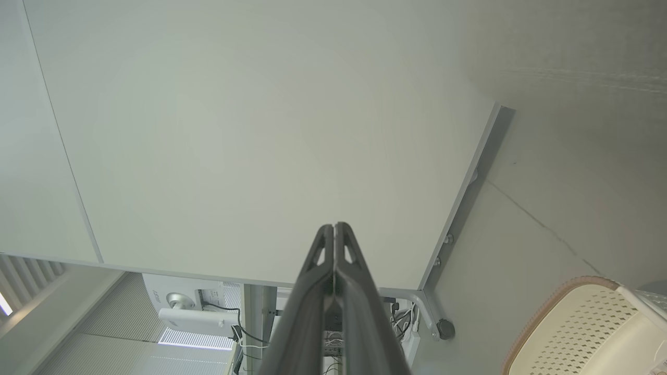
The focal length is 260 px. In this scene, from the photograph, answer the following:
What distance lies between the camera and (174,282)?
1.081 metres

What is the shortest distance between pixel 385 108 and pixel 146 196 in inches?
28.35

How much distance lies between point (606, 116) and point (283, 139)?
2.005ft

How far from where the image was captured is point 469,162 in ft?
2.400

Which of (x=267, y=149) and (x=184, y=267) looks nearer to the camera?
(x=267, y=149)

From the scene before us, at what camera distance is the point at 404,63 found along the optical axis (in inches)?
24.39

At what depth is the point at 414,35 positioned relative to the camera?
59.4 centimetres

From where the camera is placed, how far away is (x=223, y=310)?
1139 mm

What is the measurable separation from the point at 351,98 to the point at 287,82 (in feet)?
0.537

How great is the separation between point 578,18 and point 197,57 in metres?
0.674

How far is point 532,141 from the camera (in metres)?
0.611

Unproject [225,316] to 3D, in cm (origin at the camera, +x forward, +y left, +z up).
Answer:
(111.3, 46.6, -56.8)

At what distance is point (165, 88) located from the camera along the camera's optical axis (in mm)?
616

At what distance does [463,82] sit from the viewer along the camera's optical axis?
0.636 m

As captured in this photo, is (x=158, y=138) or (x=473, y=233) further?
(x=473, y=233)

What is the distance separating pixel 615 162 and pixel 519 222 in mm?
243

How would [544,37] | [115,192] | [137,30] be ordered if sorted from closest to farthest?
1. [544,37]
2. [137,30]
3. [115,192]

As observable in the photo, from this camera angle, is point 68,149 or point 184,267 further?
point 184,267

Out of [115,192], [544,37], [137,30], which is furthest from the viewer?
[115,192]

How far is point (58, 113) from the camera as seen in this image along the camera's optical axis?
62.0 centimetres

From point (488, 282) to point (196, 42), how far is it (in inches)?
38.17

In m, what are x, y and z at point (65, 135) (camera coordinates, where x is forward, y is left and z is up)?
(0.646, 0.699, 0.136)

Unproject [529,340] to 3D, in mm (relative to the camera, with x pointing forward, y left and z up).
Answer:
(334, -265, -207)
